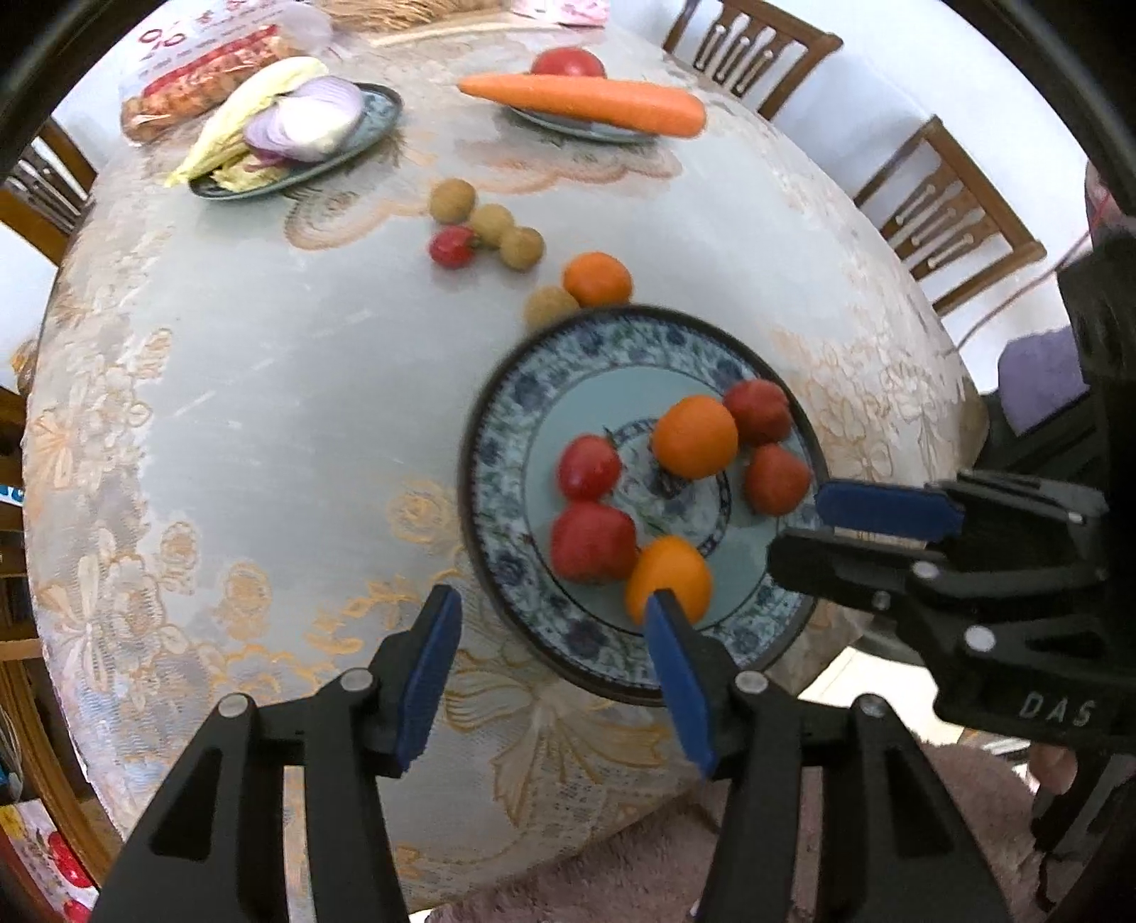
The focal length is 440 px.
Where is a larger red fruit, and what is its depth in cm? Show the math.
Position in the image: (593, 537)
Edges: (551, 542), (636, 542)
Span in pixels = 636 − 551 = 85 px
Real span ≈ 3.0 cm
Depth = focal length × real span / span in pixels = 440 × 3.0 / 85 = 15.5 cm
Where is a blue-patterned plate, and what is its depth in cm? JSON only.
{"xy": [613, 370], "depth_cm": 19.6}
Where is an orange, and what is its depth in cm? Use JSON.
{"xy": [672, 565], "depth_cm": 14.9}
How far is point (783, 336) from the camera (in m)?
0.237
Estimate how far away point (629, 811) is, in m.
0.151
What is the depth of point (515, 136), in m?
0.251
